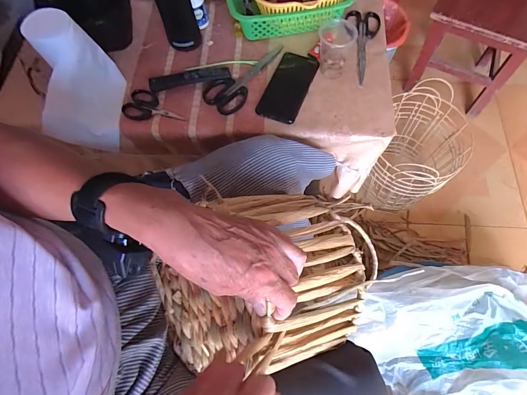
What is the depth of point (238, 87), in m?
0.595
